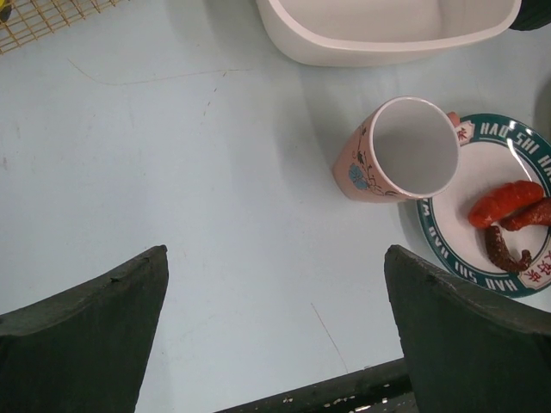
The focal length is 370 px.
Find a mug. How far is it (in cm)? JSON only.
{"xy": [399, 157], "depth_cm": 35.6}
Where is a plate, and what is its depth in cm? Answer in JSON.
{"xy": [506, 154], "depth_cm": 42.8}
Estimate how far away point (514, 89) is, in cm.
45.5
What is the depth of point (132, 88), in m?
0.337
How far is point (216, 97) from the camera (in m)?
0.356
